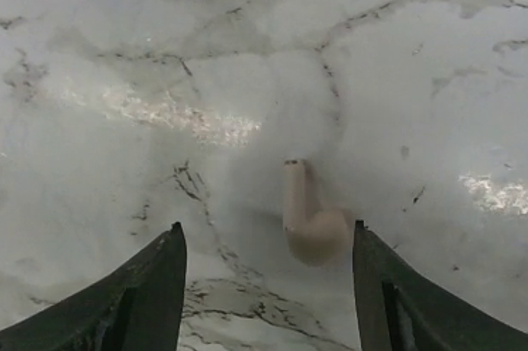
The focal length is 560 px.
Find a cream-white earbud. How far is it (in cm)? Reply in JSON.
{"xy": [320, 234], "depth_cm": 17.2}
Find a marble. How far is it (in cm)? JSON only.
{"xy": [96, 27], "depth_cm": 16.6}
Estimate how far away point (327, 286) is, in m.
0.179
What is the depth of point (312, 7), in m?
0.154
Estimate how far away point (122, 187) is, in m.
0.181
